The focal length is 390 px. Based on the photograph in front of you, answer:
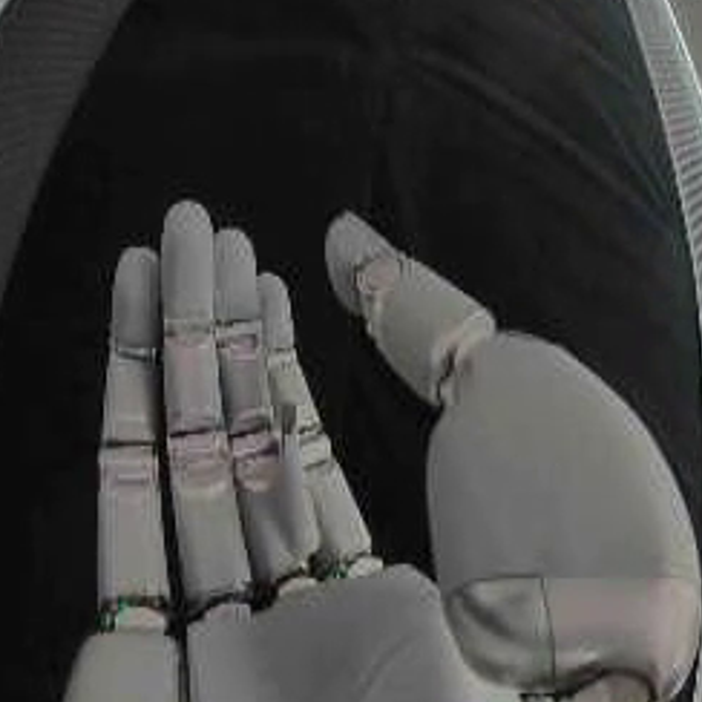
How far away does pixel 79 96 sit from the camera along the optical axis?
27.5 cm

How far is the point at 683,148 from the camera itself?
1.572 metres

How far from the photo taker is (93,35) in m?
0.264

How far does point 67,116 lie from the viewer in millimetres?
266
